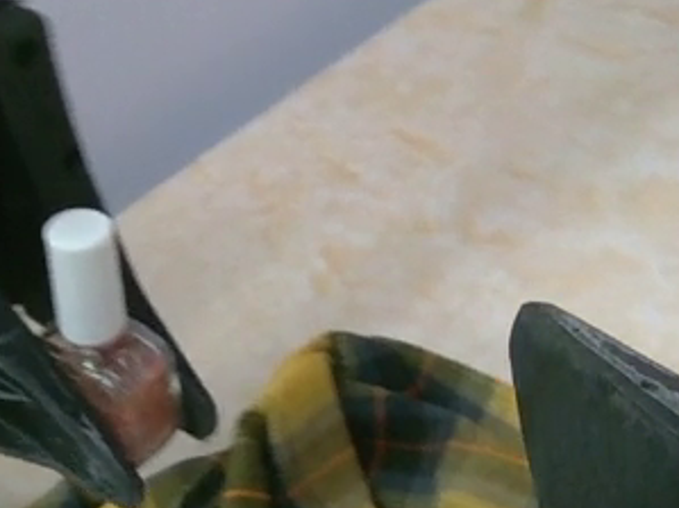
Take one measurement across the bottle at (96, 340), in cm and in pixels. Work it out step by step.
True span ≈ 2.1 cm
Opposite edges: (57, 359), (137, 321)
Span in the image = √((137 − 57)² + (359 − 321)²) = 89 px
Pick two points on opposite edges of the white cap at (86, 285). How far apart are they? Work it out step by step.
True span ≈ 3.3 cm
Opposite edges: (75, 209), (95, 346)
Span in the image = √((95 − 75)² + (346 − 209)²) = 138 px
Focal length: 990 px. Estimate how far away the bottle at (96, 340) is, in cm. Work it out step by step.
Depth = focal length × true span / span in the image = 990 × 2.1 / 89 = 23.4 cm
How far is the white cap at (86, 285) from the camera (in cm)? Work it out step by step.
Depth = focal length × true span / span in the image = 990 × 3.3 / 138 = 23.7 cm
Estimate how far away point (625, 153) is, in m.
0.607
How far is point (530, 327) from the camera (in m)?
0.138
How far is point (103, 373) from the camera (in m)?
0.239
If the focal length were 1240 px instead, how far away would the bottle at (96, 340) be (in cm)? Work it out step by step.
Depth = focal length × true span / span in the image = 1240 × 2.1 / 89 = 29.3 cm
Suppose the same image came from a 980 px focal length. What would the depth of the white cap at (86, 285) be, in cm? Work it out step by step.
Depth = focal length × true span / span in the image = 980 × 3.3 / 138 = 23.4 cm
